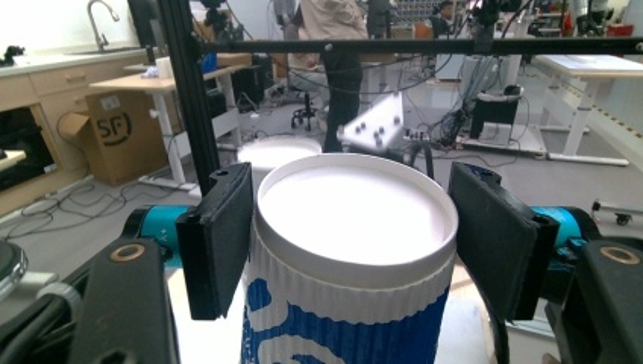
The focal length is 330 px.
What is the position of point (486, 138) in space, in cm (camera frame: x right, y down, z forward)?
(133.7, -35.0, 266.8)

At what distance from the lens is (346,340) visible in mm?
80

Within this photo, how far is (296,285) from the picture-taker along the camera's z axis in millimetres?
80

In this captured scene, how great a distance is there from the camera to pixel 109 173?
231.2cm

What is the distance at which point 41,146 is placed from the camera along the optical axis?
7.307 ft

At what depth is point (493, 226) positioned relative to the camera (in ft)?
0.264

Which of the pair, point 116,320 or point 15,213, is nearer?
point 116,320

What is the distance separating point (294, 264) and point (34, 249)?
2.283 metres

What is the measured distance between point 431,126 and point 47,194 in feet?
9.902

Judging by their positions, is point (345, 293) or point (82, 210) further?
point (82, 210)

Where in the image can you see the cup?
(357, 228)

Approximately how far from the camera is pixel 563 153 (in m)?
2.451

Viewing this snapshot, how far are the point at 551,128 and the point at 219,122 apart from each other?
291.9cm

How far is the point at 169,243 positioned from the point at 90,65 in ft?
9.692

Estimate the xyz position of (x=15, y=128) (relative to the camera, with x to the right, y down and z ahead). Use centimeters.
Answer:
(-195.5, -34.3, 208.9)

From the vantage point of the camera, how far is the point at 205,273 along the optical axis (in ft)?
0.235

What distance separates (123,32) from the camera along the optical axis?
9.728 ft

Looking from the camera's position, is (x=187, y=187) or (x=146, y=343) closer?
(x=146, y=343)
